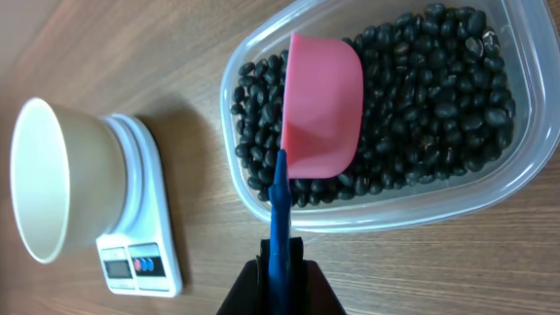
depth check: the surface at x=241, y=248 beyond the surface at x=327, y=249?
yes
Depth of the surface at x=220, y=275 from the viewer? Round it.
31 centimetres
distance from camera to the surface at x=503, y=192? Round it.
12 centimetres
is the surface at x=228, y=308 nearer to camera compared to the surface at x=536, y=135
yes
Can you tell how far the surface at x=186, y=313 is from the camera? Round it.
35 centimetres
